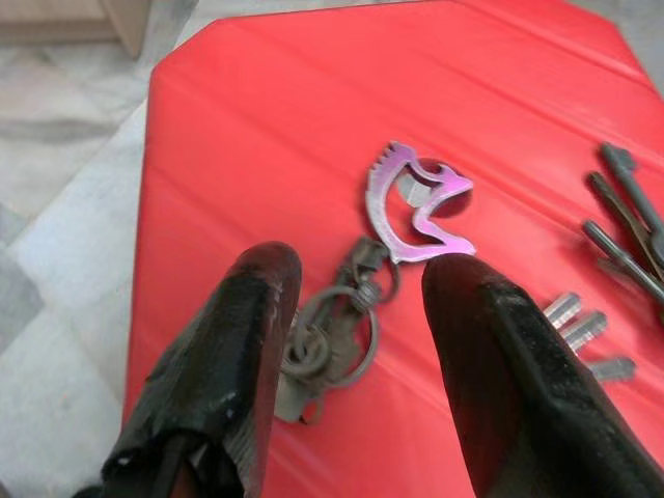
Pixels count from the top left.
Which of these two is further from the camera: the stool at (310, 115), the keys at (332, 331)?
The stool

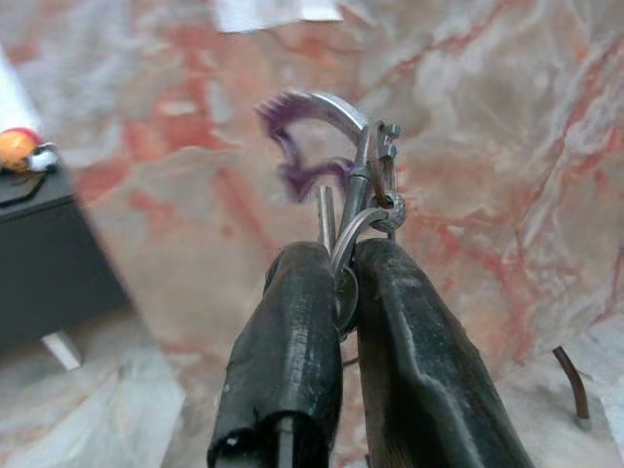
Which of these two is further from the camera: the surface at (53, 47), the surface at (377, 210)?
The surface at (53, 47)

